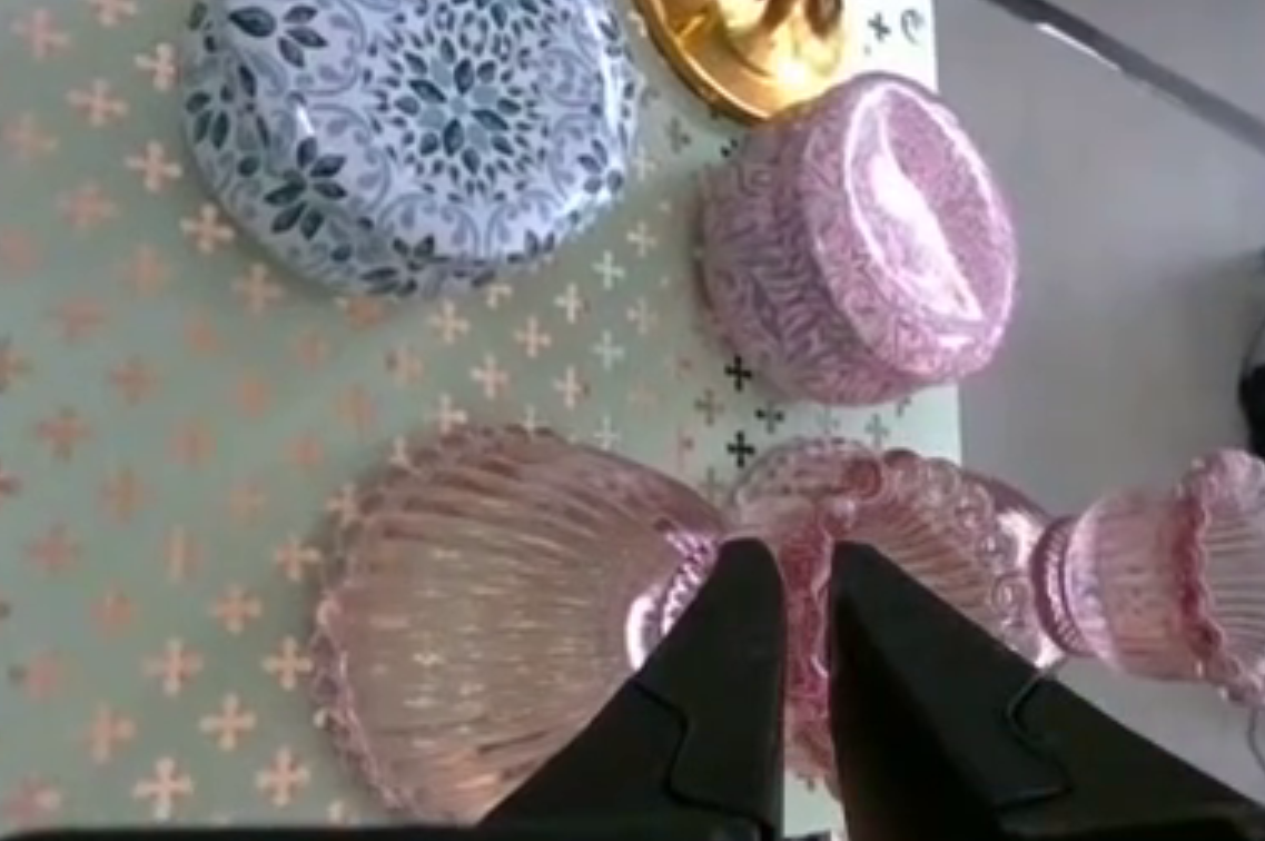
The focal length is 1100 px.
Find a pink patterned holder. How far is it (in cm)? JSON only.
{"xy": [852, 205], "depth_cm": 19.6}
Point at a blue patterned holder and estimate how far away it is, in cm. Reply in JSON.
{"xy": [408, 71], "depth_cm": 14.5}
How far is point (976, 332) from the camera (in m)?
0.21
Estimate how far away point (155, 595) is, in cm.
15.0
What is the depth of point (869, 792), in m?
0.09
